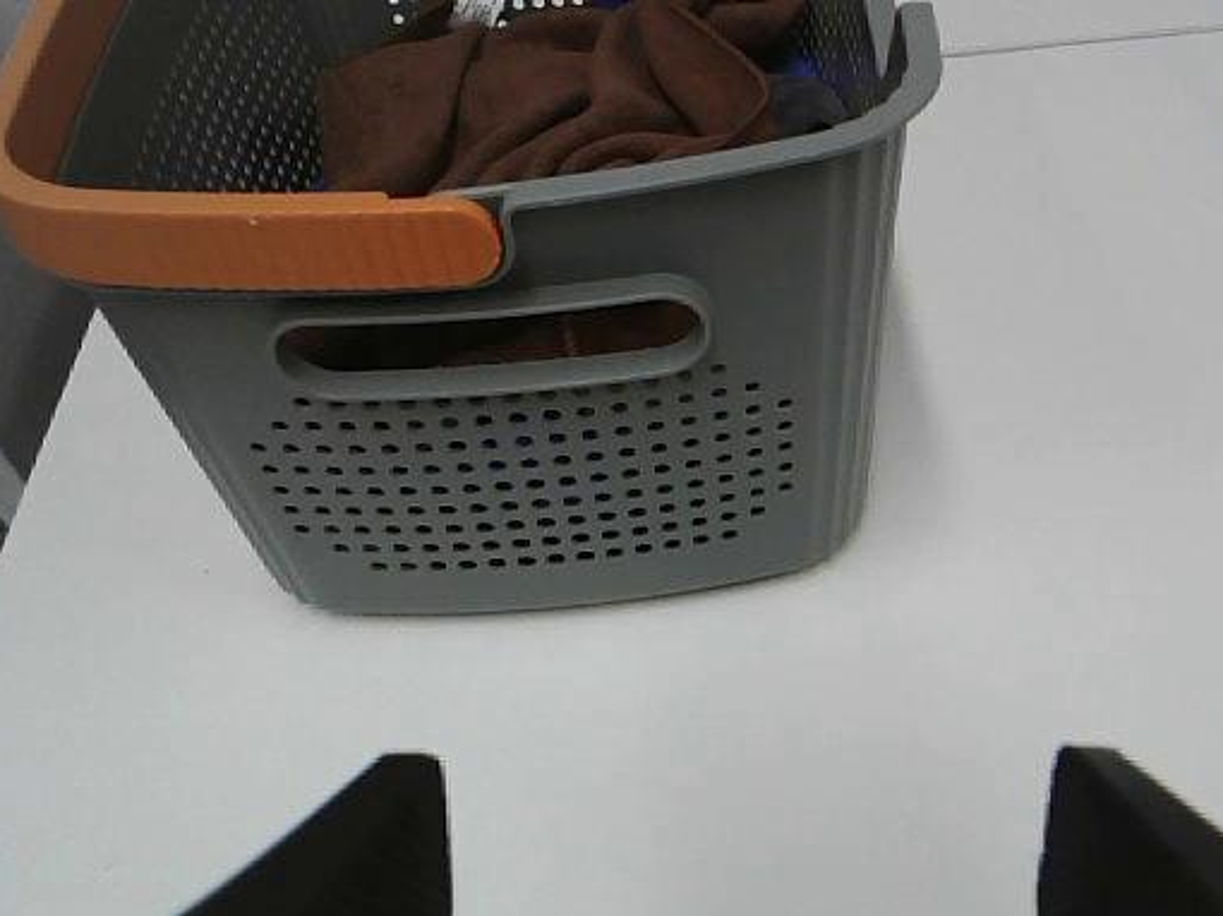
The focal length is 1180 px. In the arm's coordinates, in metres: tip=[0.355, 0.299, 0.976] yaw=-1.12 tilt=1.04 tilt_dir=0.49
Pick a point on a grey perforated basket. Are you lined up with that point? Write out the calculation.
Grey perforated basket: at (581, 454)
Spot straight below the gripper: below the image
Error right in the image ≈ -0.058 m
Error up in the image ≈ 0.204 m
Image right, in the arm's axes = (cos(yaw), sin(yaw)) = (cos(-1.12), sin(-1.12)) = (0.436, -0.900)
Image up, in the arm's axes = (-sin(yaw), cos(yaw)) = (0.900, 0.436)
Move = error right * image right + error up * image up = -0.058 * (0.436, -0.900) + 0.204 * (0.900, 0.436) = (0.158, 0.141) m
Goal = tip + move = (0.355, 0.299) + (0.158, 0.141) = (0.513, 0.440) m
Distance to move = sqrt(0.158^2 + 0.141^2) = 0.212 m
Lined up (within 0.02 m)? 0.212 >= 0.02, so no
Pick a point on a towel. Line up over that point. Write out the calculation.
Towel: at (555, 94)
Spot straight below the gripper: below the image
Error right in the image ≈ -0.081 m
Error up in the image ≈ 0.385 m
Image right, in the arm's axes = (cos(yaw), sin(yaw)) = (cos(-1.12), sin(-1.12)) = (0.436, -0.900)
Image up, in the arm's axes = (-sin(yaw), cos(yaw)) = (0.900, 0.436)
Move = error right * image right + error up * image up = -0.081 * (0.436, -0.900) + 0.385 * (0.900, 0.436) = (0.311, 0.241) m
Goal = tip + move = (0.355, 0.299) + (0.311, 0.241) = (0.666, 0.540) m
Distance to move = sqrt(0.311^2 + 0.241^2) = 0.393 m
Lined up already (within 0.02 m)? 0.393 >= 0.02, so no
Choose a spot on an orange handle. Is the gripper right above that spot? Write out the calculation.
Orange handle: at (243, 238)
Spot straight below the gripper: below the image
Error right in the image ≈ -0.129 m
Error up in the image ≈ 0.192 m
Image right, in the arm's axes = (cos(yaw), sin(yaw)) = (cos(-1.12), sin(-1.12)) = (0.436, -0.900)
Image up, in the arm's axes = (-sin(yaw), cos(yaw)) = (0.900, 0.436)
Move = error right * image right + error up * image up = -0.129 * (0.436, -0.900) + 0.192 * (0.900, 0.436) = (0.117, 0.200) m
Goal = tip + move = (0.355, 0.299) + (0.117, 0.200) = (0.472, 0.499) m
Distance to move = sqrt(0.117^2 + 0.200^2) = 0.232 m
Lined up (within 0.02 m)? 0.232 >= 0.02, so no
